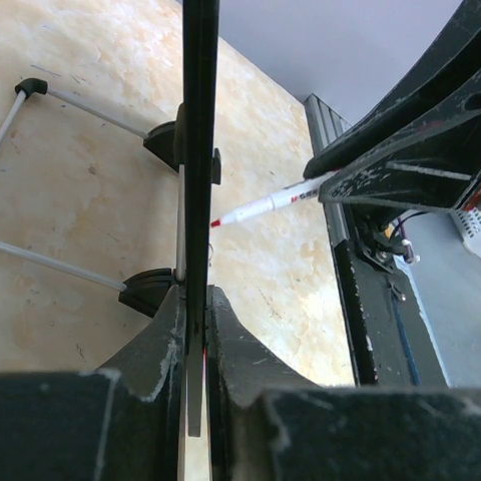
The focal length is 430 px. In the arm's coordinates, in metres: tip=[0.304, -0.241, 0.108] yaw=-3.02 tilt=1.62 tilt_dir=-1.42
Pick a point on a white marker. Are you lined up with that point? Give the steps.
White marker: at (303, 190)
Going straight down, the gripper lands at: (86, 402)
Error right in the image ≈ 0.061 m
Error up in the image ≈ 0.086 m
Image right, in the arm's axes = (cos(yaw), sin(yaw)) = (cos(-3.02), sin(-3.02)) = (-0.993, -0.121)
Image up, in the arm's axes = (-sin(yaw), cos(yaw)) = (0.121, -0.993)
Move = error right * image right + error up * image up = 0.061 * (-0.993, -0.121) + 0.086 * (0.121, -0.993) = (-0.050, -0.093) m
Target = tip + move = (0.304, -0.241) + (-0.050, -0.093) = (0.254, -0.334) m
Length of the move = sqrt((-0.050)^2 + (-0.093)^2) = 0.106 m
Lined up (within 0.02 m)? 0.106 >= 0.02, so no
